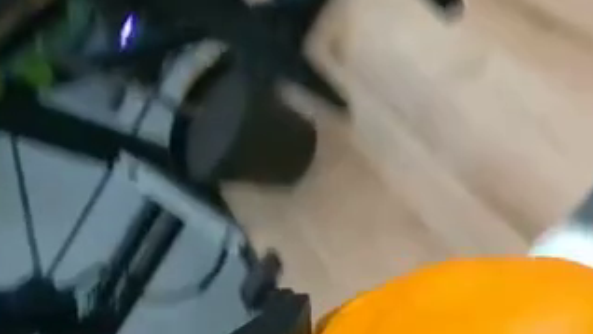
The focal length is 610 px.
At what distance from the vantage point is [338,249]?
0.54 meters

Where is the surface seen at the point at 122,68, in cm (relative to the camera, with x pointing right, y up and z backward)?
(-15.5, 8.9, -60.3)

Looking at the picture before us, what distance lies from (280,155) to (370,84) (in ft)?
0.35

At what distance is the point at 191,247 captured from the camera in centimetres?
73.6

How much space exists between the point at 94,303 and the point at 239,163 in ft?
1.13

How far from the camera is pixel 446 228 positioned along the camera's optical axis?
1.479ft

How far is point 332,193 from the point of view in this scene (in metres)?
0.56

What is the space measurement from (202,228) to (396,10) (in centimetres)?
29.7

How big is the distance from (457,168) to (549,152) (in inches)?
3.04

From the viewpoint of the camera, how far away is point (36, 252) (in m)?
3.25

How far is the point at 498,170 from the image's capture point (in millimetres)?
430

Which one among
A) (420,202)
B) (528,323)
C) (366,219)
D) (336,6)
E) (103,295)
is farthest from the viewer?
(103,295)

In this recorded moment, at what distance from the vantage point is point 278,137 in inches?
21.98

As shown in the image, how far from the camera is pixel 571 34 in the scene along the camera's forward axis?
418 millimetres

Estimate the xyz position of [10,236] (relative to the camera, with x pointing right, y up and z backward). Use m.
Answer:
(-1.492, -0.380, -3.526)

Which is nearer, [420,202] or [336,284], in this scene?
[420,202]

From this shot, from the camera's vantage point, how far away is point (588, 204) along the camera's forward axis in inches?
14.51

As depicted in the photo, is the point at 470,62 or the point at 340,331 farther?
the point at 470,62

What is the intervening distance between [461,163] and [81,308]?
524mm

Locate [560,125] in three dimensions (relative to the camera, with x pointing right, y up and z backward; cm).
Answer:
(18.5, 3.0, -40.3)

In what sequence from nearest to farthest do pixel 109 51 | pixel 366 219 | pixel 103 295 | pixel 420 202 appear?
pixel 420 202 → pixel 366 219 → pixel 109 51 → pixel 103 295

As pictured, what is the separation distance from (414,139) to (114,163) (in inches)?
12.72

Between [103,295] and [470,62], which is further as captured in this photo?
[103,295]
